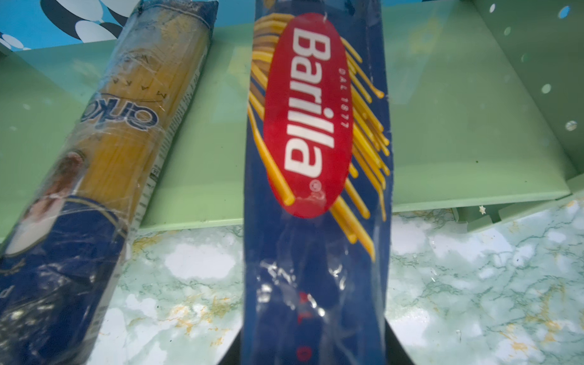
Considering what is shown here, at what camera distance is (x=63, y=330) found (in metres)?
0.110

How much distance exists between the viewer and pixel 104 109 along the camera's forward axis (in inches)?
5.84

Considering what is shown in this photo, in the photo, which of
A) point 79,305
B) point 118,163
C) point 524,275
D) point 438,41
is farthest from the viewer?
point 524,275

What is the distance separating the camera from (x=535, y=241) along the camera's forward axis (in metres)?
0.209

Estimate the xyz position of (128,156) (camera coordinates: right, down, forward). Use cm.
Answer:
(-10.0, -1.5, 14.1)

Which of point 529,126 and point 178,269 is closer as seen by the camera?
point 529,126

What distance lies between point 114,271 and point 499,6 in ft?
1.083

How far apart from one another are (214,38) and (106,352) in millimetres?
324

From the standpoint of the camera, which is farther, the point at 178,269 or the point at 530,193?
the point at 178,269

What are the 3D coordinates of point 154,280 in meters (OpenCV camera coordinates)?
(-0.158, 0.106, 0.266)

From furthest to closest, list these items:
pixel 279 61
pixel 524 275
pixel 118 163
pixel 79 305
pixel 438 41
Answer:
pixel 524 275 > pixel 438 41 > pixel 118 163 > pixel 79 305 > pixel 279 61

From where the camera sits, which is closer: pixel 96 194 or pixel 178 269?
pixel 96 194

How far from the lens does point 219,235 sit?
27.3 centimetres

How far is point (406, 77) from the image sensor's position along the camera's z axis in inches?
6.41

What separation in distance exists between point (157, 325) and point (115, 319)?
0.167 ft

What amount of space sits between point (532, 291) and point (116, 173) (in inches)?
14.54

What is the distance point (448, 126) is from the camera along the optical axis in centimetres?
14.1

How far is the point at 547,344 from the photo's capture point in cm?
17.9

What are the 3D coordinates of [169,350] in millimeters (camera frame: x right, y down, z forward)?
(-124, 161, 236)

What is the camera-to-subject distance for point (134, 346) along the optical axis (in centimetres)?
24.4

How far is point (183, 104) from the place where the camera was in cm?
17.5

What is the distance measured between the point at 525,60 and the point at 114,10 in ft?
1.546

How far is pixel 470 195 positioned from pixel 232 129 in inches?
6.68
